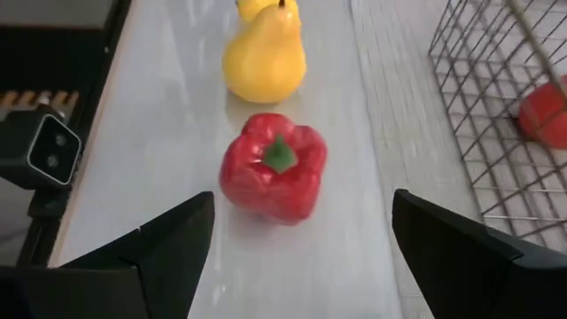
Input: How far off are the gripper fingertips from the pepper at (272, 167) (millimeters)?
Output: About 67 mm
